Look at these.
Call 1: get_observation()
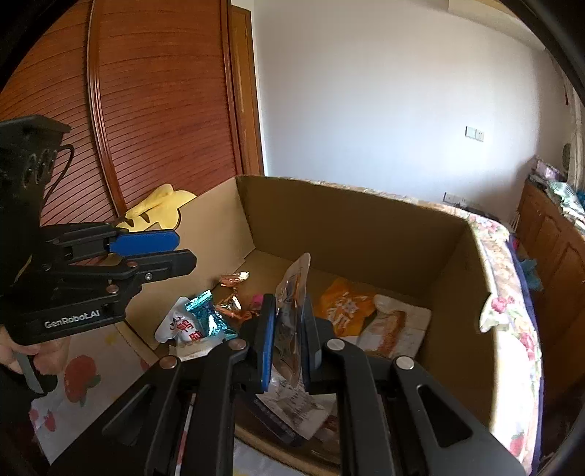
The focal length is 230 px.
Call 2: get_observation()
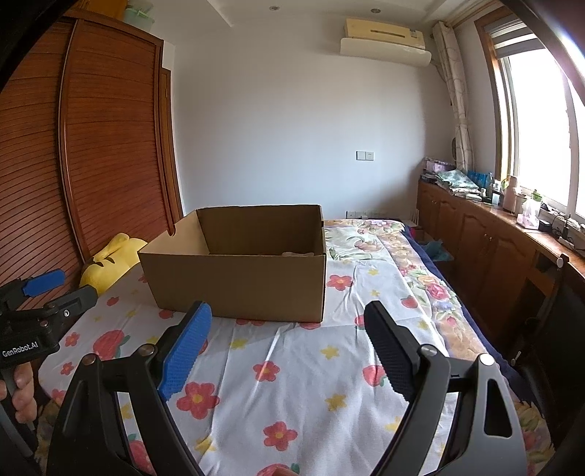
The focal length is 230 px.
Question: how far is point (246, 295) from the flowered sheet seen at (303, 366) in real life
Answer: 120 millimeters

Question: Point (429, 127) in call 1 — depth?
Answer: 1192 millimeters

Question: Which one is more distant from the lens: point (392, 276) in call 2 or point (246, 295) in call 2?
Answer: point (392, 276) in call 2

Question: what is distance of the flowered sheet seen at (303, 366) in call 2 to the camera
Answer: 245 millimeters

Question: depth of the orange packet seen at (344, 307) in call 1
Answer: 216 millimeters

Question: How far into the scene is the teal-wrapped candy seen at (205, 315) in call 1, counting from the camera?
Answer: 215 millimeters

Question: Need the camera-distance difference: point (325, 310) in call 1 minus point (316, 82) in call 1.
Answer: -1159 millimeters

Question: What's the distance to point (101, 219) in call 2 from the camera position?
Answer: 690 millimeters

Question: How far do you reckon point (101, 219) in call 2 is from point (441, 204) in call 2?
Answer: 2068 millimeters

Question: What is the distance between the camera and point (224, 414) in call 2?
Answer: 185 millimeters

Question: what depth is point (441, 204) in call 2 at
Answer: 1395 millimeters

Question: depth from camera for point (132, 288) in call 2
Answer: 397 millimeters

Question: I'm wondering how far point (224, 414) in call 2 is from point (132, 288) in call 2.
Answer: 350 millimeters

